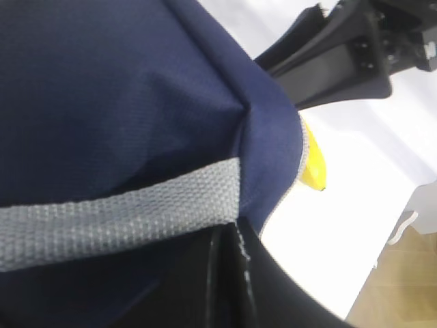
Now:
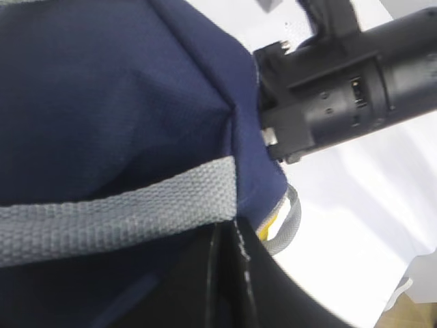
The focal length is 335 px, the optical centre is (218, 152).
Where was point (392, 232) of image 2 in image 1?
[393, 166]
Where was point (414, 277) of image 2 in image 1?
[419, 209]
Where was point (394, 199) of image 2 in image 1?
[394, 133]
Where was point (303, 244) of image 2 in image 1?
[303, 186]
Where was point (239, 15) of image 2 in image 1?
out of view
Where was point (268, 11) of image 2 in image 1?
out of view
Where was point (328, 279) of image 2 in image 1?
[330, 216]
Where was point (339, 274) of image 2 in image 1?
[341, 211]
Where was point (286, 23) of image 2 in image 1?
out of view
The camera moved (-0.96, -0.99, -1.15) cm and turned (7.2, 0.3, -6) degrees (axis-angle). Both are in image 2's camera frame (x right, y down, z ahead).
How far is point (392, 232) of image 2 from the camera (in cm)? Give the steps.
Match in image 1: (393, 166)
Lens distortion: small
With the camera's turn undone = (393, 166) rotated by (-7.2, -0.3, 6) degrees = (389, 227)
Shift in y = 227 - 232 = -5 px, too small to triangulate
Depth by eye ~ 48.1 cm
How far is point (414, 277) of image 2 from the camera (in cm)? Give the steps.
Match in image 1: (419, 209)
Lens distortion: small
With the camera's turn undone = (419, 209) rotated by (-7.2, -0.3, 6) degrees = (414, 275)
Shift in y = 275 - 277 = -2 px, too small to triangulate
Depth by eye ~ 152.3 cm
